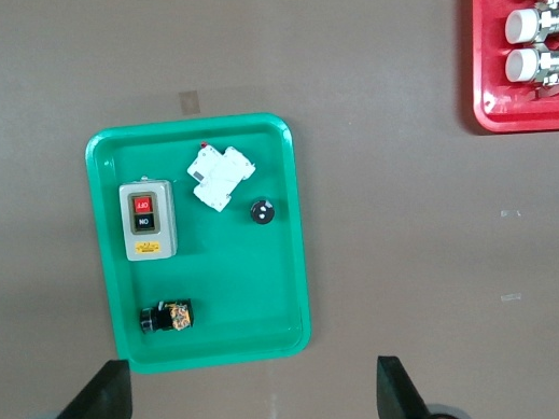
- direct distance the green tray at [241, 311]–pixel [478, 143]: 16 in
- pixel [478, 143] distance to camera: 23 in
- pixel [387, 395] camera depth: 5 in
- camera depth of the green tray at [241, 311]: 23 in
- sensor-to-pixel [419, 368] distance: 25 in
